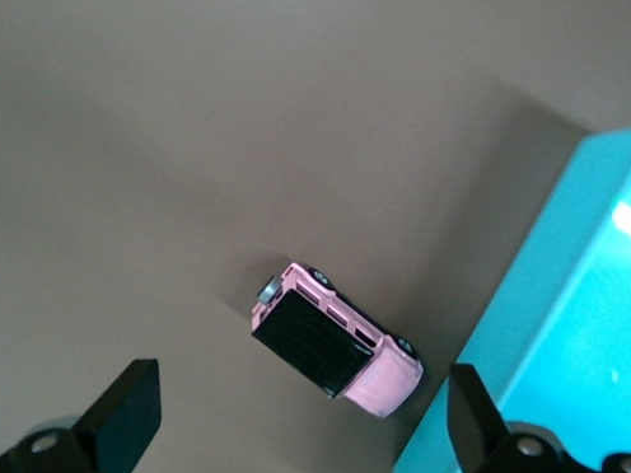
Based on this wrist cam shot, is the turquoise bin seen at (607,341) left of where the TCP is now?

no

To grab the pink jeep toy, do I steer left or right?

left

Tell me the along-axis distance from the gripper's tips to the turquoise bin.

17.7 centimeters

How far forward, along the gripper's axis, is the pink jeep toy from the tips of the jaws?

14.8 centimeters

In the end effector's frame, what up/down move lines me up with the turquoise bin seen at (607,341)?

down: 6.7 centimeters

